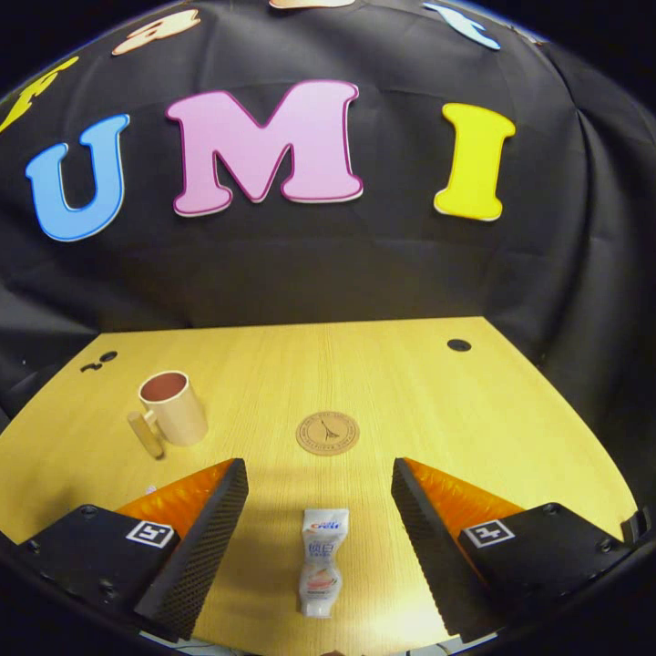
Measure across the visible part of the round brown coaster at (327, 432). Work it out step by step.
Real size ≈ 8.6 cm
Edges: (295, 433), (359, 433)
Size in pixels = 359 - 295 = 64 px
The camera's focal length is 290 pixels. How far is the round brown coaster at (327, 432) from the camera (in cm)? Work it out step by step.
Depth = focal length × real size / size in pixels = 290 × 8.6 / 64 = 39.0 cm
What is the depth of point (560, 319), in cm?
56.9
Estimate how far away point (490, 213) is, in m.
0.478
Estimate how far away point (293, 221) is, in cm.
50.4
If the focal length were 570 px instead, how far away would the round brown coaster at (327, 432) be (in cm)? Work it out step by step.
Depth = focal length × real size / size in pixels = 570 × 8.6 / 64 = 76.6 cm
